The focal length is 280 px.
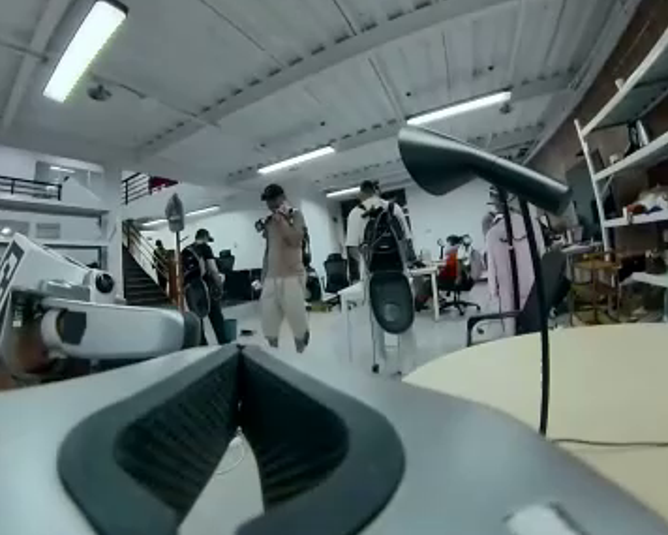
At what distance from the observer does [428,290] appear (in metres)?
4.67

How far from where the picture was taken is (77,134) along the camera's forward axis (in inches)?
87.11

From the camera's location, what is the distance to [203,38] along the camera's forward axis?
5.039ft

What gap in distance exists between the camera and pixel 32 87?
1214 millimetres

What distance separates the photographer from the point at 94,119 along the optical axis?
2063mm

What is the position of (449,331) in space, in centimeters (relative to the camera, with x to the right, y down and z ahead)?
(146.9, 81.9, 372.2)

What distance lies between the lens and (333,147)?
354.2 centimetres

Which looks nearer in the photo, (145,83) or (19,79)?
(19,79)

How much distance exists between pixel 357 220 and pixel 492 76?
257.5 cm

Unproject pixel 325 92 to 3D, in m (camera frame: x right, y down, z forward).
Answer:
(-0.003, -1.877, 2.750)

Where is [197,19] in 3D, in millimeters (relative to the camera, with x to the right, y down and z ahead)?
(-847, -1730, 1335)

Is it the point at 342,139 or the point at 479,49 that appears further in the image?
the point at 342,139

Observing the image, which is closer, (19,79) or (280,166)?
(19,79)

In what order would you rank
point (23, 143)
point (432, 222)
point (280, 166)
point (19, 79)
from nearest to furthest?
point (19, 79) < point (23, 143) < point (280, 166) < point (432, 222)

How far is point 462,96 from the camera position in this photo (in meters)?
3.31

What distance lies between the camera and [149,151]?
298.7 centimetres

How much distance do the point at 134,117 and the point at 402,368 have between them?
3.65 m

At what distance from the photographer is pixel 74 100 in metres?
1.64

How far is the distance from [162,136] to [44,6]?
228.7 centimetres

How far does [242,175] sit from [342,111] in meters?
2.30

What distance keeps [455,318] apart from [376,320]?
99.04 inches

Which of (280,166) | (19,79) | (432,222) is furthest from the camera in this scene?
(432,222)

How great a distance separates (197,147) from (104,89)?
210.9 centimetres
